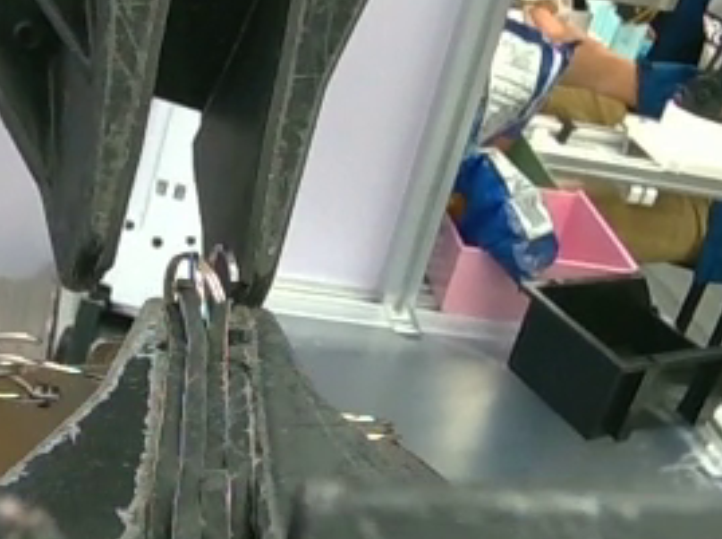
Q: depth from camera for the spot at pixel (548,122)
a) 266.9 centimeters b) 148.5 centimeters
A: b)
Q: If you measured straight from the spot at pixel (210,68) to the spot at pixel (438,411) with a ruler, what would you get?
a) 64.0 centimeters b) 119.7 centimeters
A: a)
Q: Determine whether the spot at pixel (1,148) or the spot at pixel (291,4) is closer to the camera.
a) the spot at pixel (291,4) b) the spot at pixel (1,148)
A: a)
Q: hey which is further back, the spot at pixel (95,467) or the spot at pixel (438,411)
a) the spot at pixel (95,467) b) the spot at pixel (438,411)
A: b)
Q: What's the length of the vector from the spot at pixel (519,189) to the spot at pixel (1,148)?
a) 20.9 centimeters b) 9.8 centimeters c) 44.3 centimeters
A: c)
